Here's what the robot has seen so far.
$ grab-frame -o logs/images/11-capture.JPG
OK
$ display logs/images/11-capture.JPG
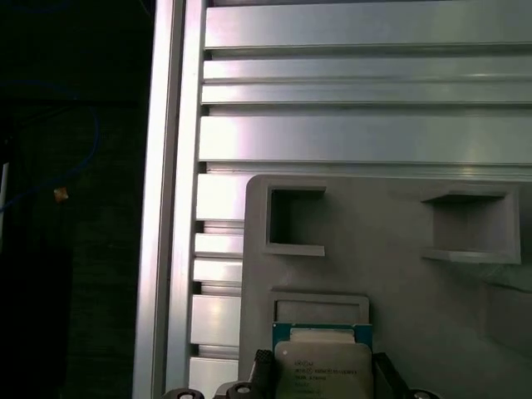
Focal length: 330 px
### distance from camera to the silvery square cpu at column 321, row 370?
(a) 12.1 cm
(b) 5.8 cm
a

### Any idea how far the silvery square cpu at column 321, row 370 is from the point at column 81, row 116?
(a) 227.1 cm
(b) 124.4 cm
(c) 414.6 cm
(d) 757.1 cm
b

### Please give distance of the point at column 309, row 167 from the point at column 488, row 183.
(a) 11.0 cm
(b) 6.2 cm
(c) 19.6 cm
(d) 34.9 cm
a

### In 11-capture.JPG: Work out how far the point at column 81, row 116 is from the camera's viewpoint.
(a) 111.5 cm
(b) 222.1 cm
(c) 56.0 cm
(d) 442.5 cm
a

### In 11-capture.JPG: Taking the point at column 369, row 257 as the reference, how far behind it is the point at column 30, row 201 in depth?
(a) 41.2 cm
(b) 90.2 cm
b

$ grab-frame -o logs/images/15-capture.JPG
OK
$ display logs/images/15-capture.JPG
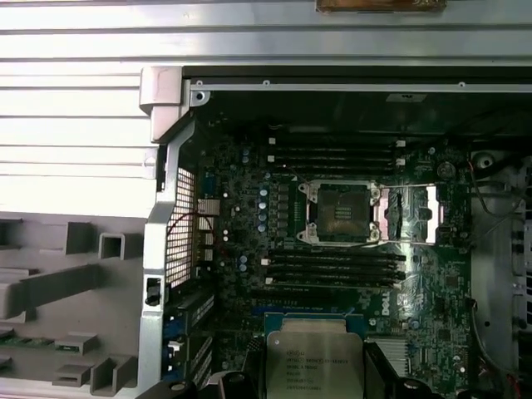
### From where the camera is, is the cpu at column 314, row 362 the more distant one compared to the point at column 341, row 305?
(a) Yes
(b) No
b

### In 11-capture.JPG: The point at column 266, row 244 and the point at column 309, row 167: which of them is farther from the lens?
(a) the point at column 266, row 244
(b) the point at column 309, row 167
b

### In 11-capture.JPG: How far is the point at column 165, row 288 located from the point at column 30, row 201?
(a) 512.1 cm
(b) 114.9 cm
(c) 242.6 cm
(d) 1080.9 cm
b

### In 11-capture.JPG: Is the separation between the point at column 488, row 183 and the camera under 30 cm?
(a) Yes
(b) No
a

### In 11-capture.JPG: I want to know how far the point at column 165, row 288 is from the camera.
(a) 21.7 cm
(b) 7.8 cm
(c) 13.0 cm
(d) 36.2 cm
a

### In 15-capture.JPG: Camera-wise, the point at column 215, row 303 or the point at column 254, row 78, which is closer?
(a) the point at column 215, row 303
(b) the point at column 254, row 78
b

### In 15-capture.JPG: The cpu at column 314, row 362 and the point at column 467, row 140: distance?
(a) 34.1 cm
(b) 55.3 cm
a

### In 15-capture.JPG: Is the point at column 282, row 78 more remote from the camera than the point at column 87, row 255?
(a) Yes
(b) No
b

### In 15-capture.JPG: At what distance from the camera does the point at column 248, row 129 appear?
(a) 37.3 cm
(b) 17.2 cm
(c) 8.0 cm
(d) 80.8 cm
a

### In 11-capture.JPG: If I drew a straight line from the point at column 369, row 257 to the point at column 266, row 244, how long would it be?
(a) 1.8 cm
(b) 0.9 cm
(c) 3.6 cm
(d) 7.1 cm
d

